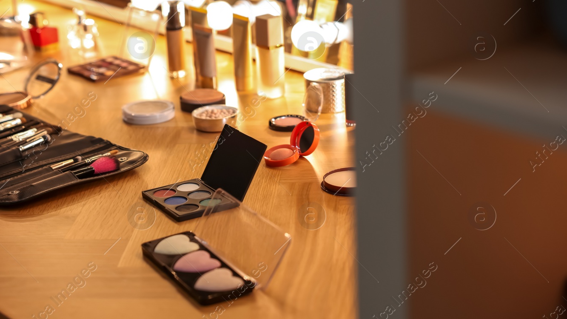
**Question:** Work out how long the round powder compact at (295, 146) is. In centimeters, please. Roughly is fine.
**Answer:** 7

**Question:** Would a 14 cm slot accommodate the clear plastic palette lid widthwise? Answer yes or no.
**Answer:** yes

**Question:** Camera-to-round powder compact at (295, 146) range? In centimeters, please. Roughly is fine.
**Answer:** 112

